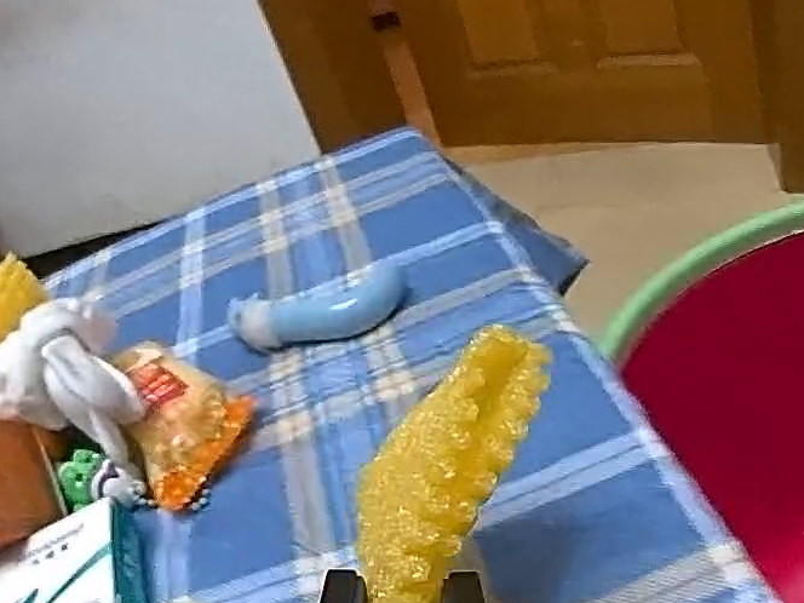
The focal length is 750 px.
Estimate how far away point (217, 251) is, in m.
0.398
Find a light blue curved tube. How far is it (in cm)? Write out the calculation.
Position in the image: (306, 317)
Edges: (234, 333), (404, 289)
Size in the image = √((404 − 234)² + (333 − 289)²) = 176 px
Physical size ≈ 7.0 cm
Distance = focal length × physical size / size in the image = 750 × 7.0 / 176 = 29.8 cm
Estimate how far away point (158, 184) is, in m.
1.629
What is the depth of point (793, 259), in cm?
29.9
